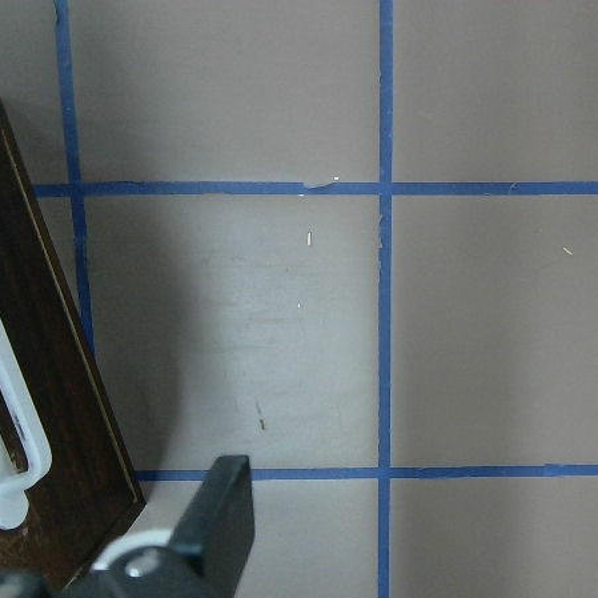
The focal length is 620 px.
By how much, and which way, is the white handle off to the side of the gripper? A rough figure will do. Left 23 centimeters
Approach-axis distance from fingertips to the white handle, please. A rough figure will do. 17 centimeters
